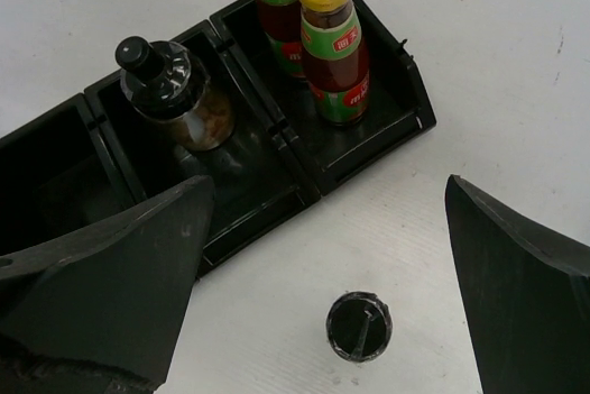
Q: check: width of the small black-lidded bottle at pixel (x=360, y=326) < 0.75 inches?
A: no
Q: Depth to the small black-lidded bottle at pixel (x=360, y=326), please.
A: Looks like 27.0 centimeters.
